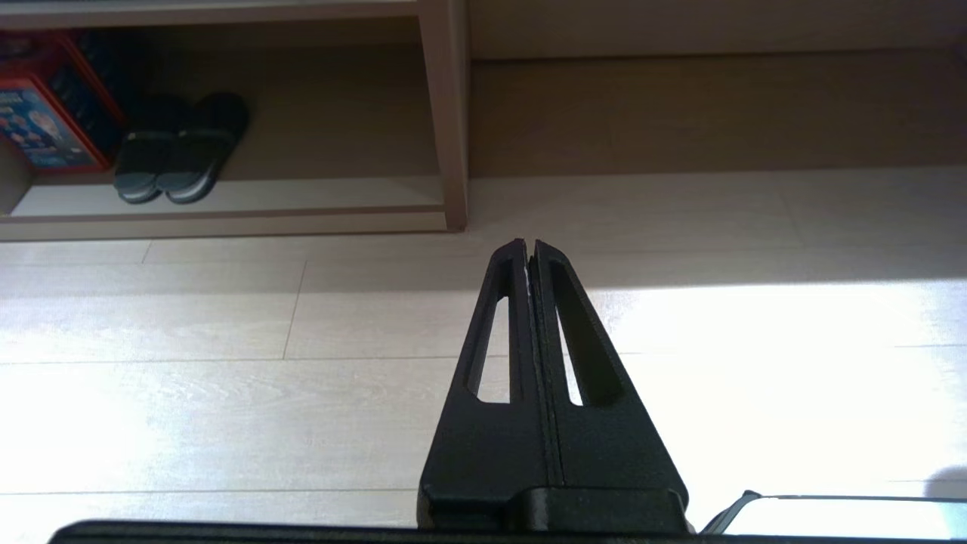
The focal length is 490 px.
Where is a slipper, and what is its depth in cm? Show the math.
Position in the image: (216, 125)
Edge pixels: (178, 133), (226, 160)
Span in pixels = sqrt((226 - 178)^2 + (160 - 133)^2) = 55 px
True span: about 10.7 cm
Distance = focal length * true span / span in pixels = 490 * 10.7 / 55 = 95.3 cm
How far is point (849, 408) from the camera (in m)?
0.72
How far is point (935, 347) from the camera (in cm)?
76.5
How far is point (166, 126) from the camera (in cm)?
93.2
